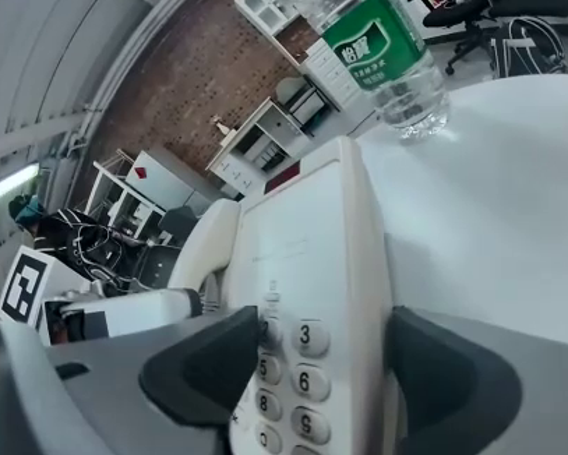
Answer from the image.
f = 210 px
In this picture, how far from the camera is pixel (x=426, y=85) in feet? Number only.
0.4

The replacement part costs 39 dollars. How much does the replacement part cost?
The replacement part costs 39 dollars.

Tell me which of pixel (x=151, y=136) and pixel (x=339, y=105) is more distant from the lens.
pixel (x=151, y=136)

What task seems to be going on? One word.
Grasping

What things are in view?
Telephone, plastic bottle, table, gripper, desk, office chair

The green label at (x=359, y=30) closer than pixel (x=165, y=74)? Write 1 for yes and 0 for no.
1

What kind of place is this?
An indoor workspace with a brick wall

